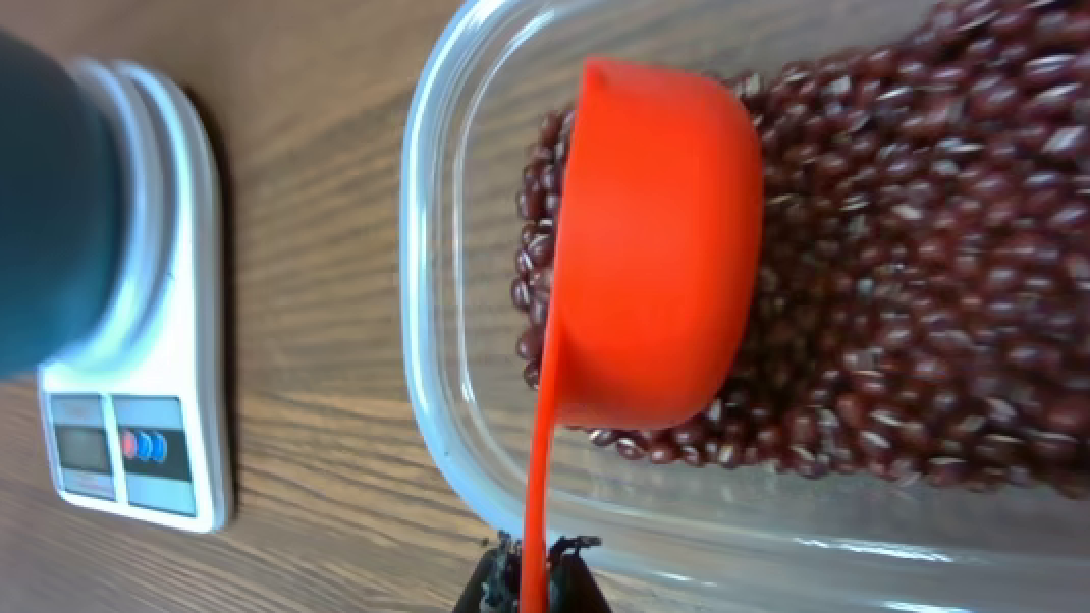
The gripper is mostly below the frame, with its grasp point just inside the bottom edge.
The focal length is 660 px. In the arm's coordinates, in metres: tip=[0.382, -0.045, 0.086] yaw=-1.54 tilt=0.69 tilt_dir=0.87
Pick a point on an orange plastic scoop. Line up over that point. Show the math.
Orange plastic scoop: pixel (657, 245)
Where the gripper would land: (736, 480)
Offset right in the image ≈ 0.015 m, after correcting for the viewing angle (in raw pixels, the point is left of the landing spot)
Offset up in the image ≈ 0.049 m
Image right, in the arm's axes = (cos(yaw), sin(yaw)) = (cos(-1.54), sin(-1.54)) = (0.031, -1.000)
Image up, in the arm's axes = (-sin(yaw), cos(yaw)) = (1.000, 0.031)
Move = offset right × image right + offset up × image up = 0.015 × (0.031, -1.000) + 0.049 × (1.000, 0.031) = (0.049, -0.013) m
Goal = tip + move = (0.382, -0.045) + (0.049, -0.013) = (0.431, -0.058) m
Distance to move = √(0.049² + (-0.013)²) = 0.051 m
Lined up before moving (within 0.02 m)? 0.051 ≥ 0.02, so no
